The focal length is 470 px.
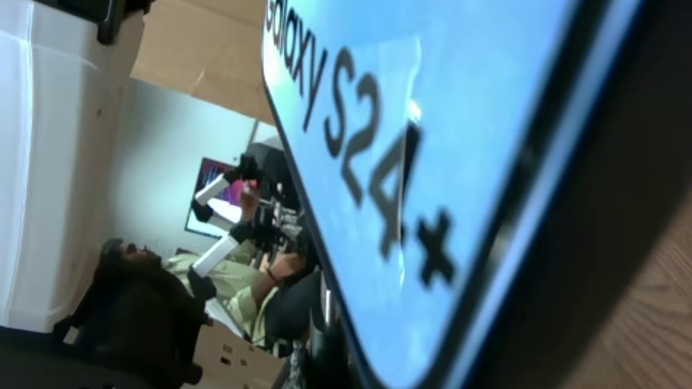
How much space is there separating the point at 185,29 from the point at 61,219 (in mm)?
588

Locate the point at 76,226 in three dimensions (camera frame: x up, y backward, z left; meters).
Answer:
(-0.017, -0.250, 0.144)

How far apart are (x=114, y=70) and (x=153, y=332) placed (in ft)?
0.572

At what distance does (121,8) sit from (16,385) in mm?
234

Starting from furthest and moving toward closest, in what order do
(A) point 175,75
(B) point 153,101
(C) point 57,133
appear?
1. (B) point 153,101
2. (A) point 175,75
3. (C) point 57,133

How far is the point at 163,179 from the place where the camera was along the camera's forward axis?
4.038 m

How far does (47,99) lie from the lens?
0.203 m

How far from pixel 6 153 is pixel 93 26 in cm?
8.1

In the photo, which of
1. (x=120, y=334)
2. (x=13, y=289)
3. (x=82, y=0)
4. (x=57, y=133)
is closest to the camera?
(x=82, y=0)

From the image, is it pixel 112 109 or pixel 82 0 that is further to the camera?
pixel 112 109

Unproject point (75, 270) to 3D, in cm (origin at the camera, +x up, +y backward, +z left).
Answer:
(-4.4, -26.8, 15.6)

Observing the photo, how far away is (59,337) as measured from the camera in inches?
10.94

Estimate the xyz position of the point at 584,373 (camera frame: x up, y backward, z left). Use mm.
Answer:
(-163, -425, -218)

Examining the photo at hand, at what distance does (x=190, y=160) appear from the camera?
157.34 inches

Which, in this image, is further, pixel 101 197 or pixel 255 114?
pixel 255 114

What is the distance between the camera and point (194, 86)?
79.3 centimetres

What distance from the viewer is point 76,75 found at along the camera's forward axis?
195 mm

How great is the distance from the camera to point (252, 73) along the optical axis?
78.6cm

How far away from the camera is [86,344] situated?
28.4cm

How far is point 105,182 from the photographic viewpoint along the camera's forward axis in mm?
263

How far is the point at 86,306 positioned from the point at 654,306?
0.428 metres

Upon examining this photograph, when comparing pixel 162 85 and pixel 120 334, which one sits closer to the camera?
pixel 120 334

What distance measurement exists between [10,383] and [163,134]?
3.911 meters
